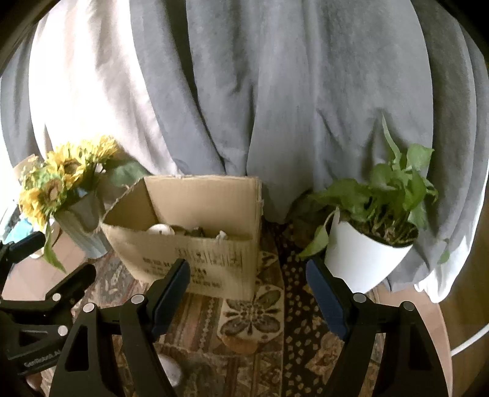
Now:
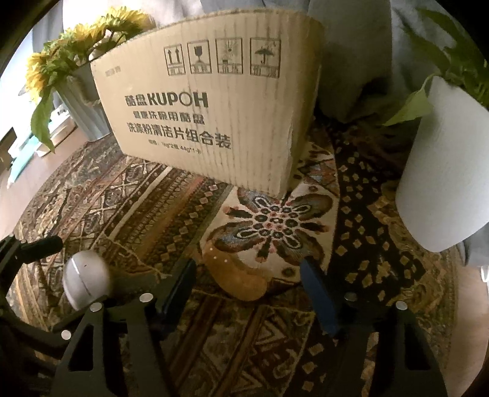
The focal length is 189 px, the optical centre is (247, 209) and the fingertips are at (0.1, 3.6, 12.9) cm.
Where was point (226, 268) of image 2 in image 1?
[235, 342]
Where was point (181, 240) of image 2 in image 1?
[206, 335]
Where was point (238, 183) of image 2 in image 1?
[226, 297]
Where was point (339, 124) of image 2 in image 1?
[280, 226]
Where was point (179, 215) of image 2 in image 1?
[199, 322]
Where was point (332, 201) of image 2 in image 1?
[280, 292]
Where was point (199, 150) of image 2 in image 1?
[201, 287]
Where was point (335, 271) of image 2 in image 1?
[288, 330]
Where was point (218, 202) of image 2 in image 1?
[218, 310]
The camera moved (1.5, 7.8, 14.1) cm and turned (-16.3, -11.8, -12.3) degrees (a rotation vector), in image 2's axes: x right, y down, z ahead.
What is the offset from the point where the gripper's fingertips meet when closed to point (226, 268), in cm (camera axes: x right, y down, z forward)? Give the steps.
Same point in image 1: (235, 342)
Lens distortion: too large to triangulate
Estimated depth ≈ 13.0 cm
Right of the camera ≈ -1.5 cm
Down from the camera ≈ 4.2 cm
Offset = (right, down, depth) − fingertips = (-1.5, 4.2, 13.0) − (0.1, 3.6, 12.9) = (-1.6, 0.6, 0.1) cm
Is that point where the fingertips would close? yes
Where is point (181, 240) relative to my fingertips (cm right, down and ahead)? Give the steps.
Same point in image 1: (206, 335)
Lens distortion: too large to triangulate
Estimated depth ≈ 14.3 cm
Right of the camera ≈ -5.3 cm
Down from the camera ≈ 2.5 cm
Offset = (right, down, depth) − fingertips = (-5.3, 2.5, 14.3) − (0.1, 3.6, 12.9) = (-5.4, -1.1, 1.4) cm
Is that point where the fingertips would close? no
